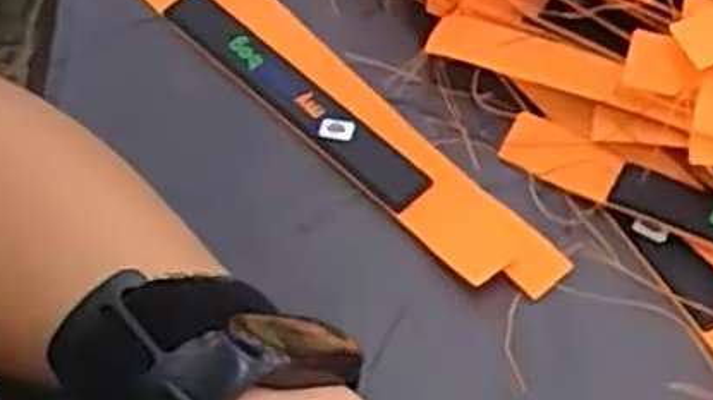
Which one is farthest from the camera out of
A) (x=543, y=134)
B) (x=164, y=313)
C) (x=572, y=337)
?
(x=543, y=134)

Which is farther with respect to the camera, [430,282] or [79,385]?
[430,282]

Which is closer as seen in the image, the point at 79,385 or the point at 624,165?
the point at 79,385

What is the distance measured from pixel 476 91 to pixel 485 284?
0.090m

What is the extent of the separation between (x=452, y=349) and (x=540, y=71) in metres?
0.110

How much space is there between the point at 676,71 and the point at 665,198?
0.146 ft

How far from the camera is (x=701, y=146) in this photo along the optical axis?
0.363 meters

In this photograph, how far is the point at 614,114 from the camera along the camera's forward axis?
1.260 ft

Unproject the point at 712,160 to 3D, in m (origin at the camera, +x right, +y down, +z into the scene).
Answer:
(0.119, -0.013, 0.363)

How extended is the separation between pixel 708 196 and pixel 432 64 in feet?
0.376

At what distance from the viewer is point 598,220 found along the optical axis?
38.6 cm

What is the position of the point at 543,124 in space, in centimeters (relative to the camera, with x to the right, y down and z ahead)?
(6.9, -2.8, 39.8)

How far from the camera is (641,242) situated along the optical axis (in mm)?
381

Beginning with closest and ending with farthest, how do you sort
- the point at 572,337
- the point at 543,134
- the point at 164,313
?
1. the point at 164,313
2. the point at 572,337
3. the point at 543,134

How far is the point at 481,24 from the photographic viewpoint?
0.412 metres

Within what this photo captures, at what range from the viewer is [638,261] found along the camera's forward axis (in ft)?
1.236

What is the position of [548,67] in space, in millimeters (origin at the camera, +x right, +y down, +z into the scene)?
(70, -48, 396)

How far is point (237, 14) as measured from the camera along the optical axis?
439 millimetres

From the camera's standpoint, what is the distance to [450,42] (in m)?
0.415

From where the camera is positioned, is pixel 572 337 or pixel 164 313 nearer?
pixel 164 313

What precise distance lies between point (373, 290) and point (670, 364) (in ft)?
0.327

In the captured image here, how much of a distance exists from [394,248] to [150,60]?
5.03 inches

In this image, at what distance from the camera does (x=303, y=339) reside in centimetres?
27.4
